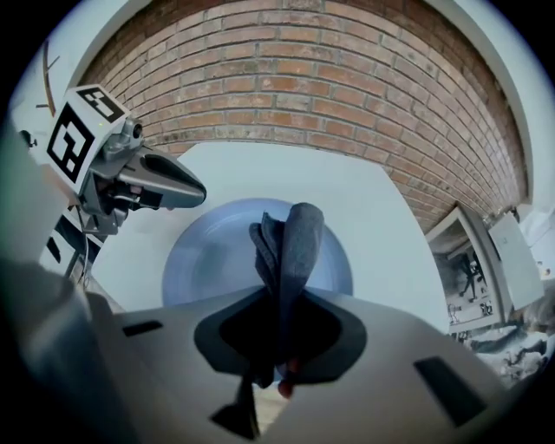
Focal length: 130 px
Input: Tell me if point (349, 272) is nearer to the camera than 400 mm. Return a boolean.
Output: True
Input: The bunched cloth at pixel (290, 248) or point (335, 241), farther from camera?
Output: Point (335, 241).
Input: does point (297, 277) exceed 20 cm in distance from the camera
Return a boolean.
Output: False
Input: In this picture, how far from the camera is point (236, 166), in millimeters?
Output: 361 mm.
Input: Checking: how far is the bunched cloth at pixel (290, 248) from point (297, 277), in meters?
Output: 0.023 m.
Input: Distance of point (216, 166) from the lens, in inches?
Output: 14.0 in.
